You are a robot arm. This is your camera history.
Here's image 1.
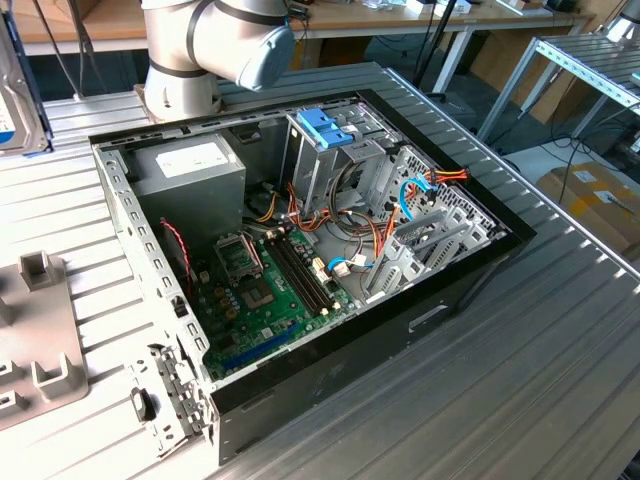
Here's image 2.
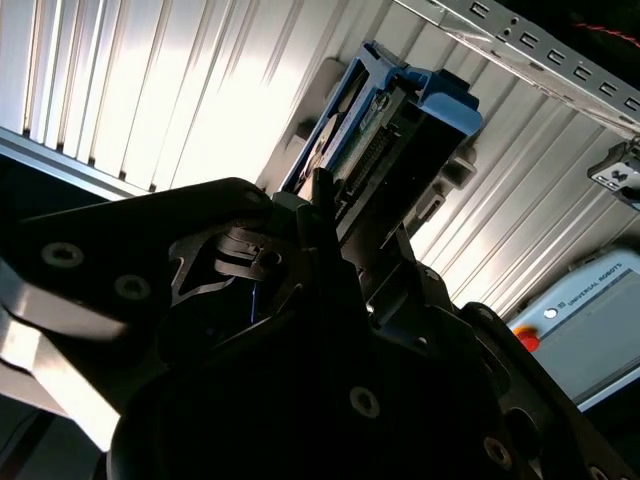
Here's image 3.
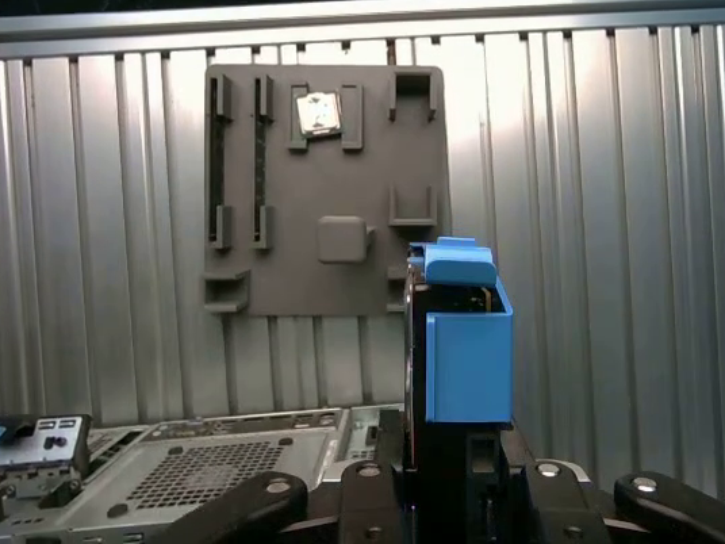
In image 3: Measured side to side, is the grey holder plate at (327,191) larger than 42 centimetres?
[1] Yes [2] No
2
